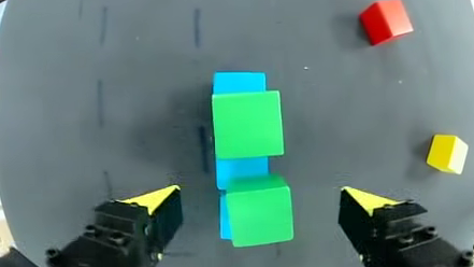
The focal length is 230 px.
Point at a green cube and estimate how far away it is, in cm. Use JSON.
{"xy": [247, 121], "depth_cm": 9.9}
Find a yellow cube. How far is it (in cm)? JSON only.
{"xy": [448, 150], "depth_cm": 15.1}
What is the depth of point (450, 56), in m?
0.187
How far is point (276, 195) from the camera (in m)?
0.096
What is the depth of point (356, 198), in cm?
9.0
